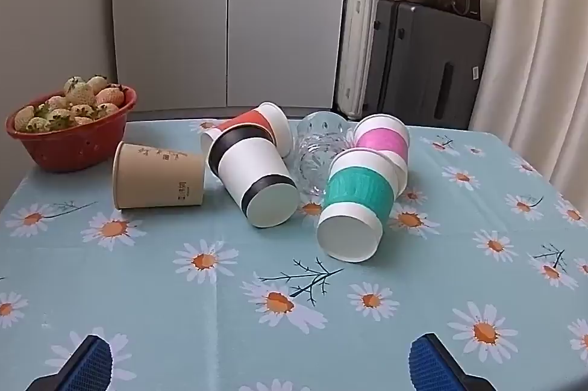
Input: Starting at the black-banded white cup seen at (246, 160) and applying the offset to the beige cup seen at (152, 177) twice, on which side of the beige cup seen at (152, 177) do you land, right or left?
Output: Left
Input: Seen from the camera, in which direction would pushing the beige cup seen at (152, 177) sideways never bring it nearer to the black-banded white cup seen at (246, 160): right or left?
Output: Left
